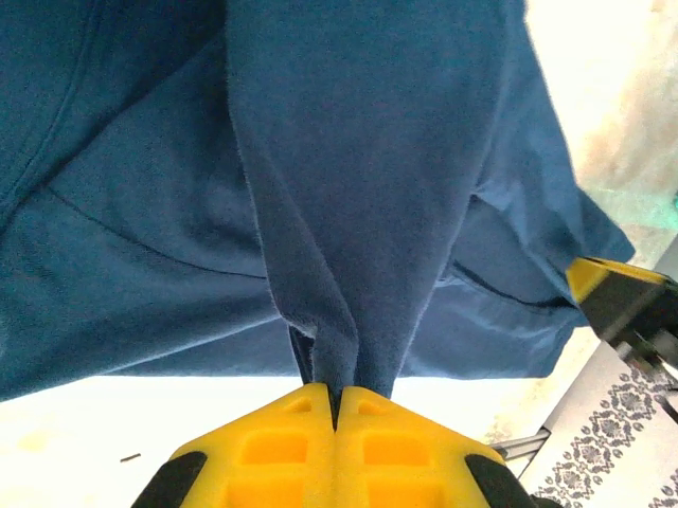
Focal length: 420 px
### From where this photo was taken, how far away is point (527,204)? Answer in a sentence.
The depth of point (527,204) is 12.2 inches.

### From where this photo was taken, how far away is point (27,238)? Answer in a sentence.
The depth of point (27,238) is 5.3 inches.

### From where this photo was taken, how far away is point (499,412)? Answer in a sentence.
The depth of point (499,412) is 21.1 inches.

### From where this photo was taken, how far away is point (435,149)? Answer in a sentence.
The depth of point (435,149) is 7.8 inches.

